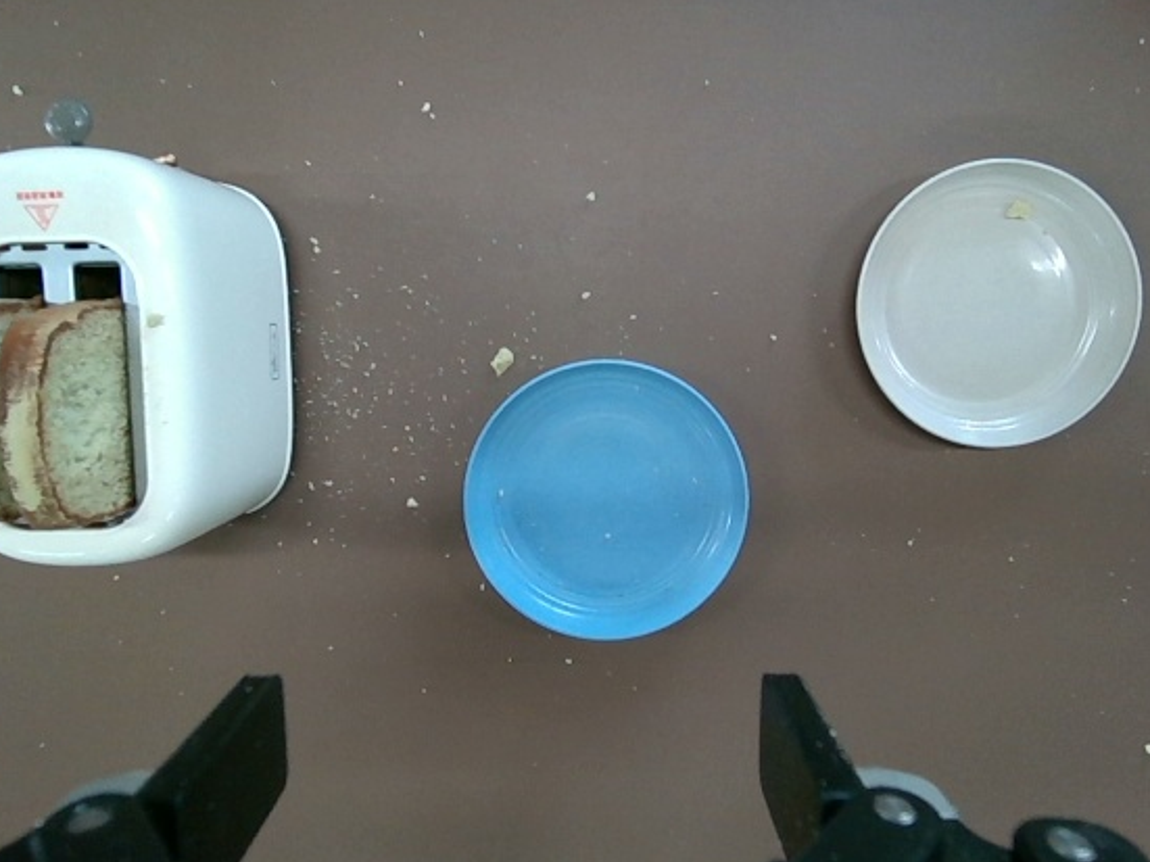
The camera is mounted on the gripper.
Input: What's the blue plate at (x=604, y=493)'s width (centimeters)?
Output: 20 cm
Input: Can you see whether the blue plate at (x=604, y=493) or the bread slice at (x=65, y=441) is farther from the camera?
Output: the blue plate
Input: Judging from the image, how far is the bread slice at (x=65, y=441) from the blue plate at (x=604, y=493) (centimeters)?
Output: I'd say 34 cm.
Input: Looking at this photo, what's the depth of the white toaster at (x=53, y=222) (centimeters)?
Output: It's about 41 cm away.
